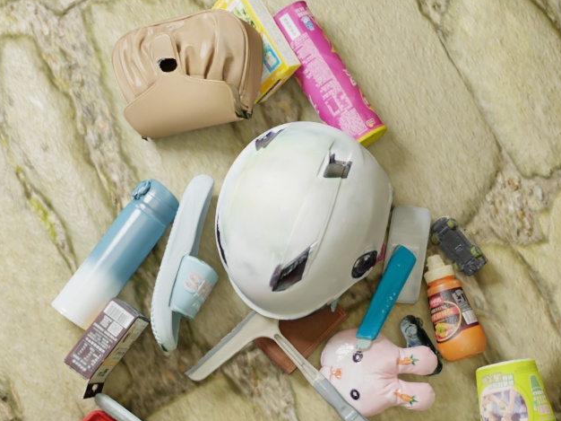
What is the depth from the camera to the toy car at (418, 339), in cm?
113.4
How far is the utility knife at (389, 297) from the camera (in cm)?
110.7
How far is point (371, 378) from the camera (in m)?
1.08
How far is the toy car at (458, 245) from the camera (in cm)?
114.2
